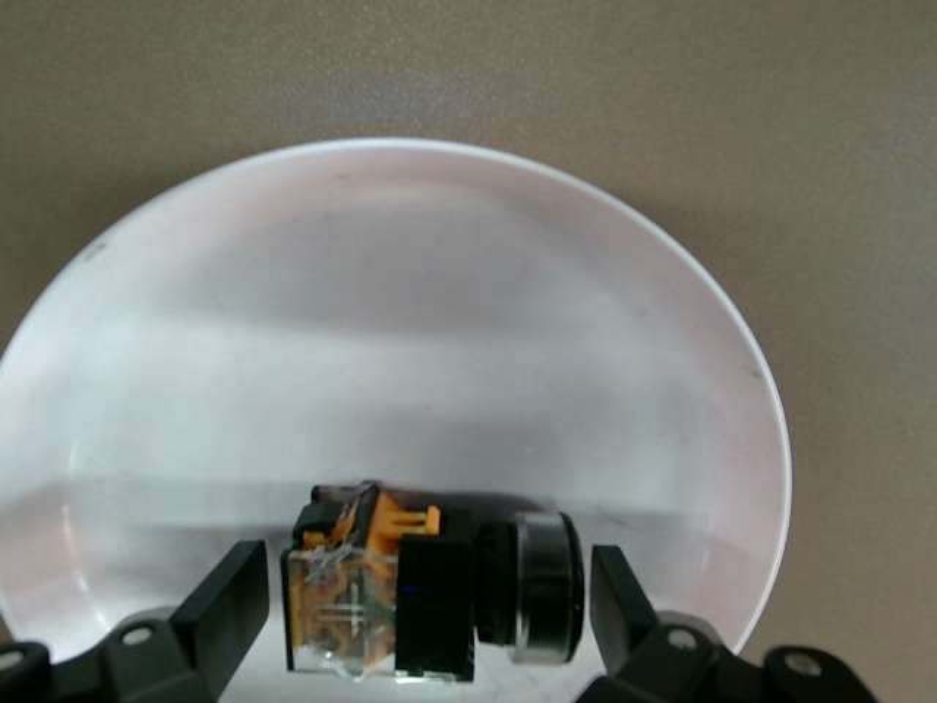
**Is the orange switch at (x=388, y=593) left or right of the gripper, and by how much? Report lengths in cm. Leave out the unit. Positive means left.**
0.8

